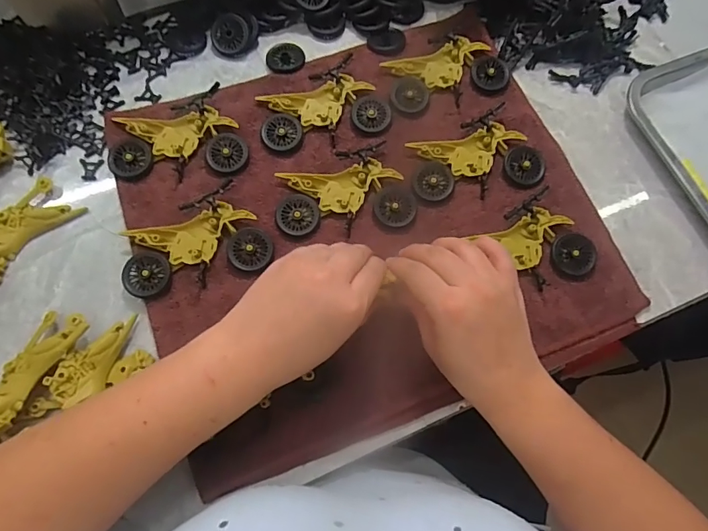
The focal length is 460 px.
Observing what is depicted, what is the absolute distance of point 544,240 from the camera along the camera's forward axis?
39.3cm

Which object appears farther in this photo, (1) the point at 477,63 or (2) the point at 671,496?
(1) the point at 477,63

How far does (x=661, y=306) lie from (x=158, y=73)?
512mm

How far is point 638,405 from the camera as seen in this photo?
1071 mm

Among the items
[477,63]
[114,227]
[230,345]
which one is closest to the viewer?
[230,345]

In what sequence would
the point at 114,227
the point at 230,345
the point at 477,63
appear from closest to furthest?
the point at 230,345
the point at 114,227
the point at 477,63

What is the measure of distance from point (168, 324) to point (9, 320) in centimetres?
13.2

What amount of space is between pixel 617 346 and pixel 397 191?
19.17 inches

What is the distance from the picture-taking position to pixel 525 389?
300 millimetres

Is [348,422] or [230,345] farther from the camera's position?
[348,422]

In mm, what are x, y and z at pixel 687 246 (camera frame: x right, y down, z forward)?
(296, -17, 404)

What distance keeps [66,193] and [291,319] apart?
0.262 metres

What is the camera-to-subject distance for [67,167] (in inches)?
16.14

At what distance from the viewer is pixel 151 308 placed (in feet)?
1.203

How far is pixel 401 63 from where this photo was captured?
444mm

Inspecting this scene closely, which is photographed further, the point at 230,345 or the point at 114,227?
the point at 114,227

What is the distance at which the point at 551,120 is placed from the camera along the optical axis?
44.4cm

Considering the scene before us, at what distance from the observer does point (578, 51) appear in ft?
1.507

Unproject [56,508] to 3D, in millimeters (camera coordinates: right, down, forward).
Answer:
(-157, 128, 240)

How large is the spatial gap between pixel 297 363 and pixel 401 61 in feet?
1.041

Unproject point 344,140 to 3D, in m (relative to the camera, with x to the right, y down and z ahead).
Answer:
(-0.009, -0.116, 0.423)

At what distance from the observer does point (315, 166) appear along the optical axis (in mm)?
416

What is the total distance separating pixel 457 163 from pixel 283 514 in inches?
12.26
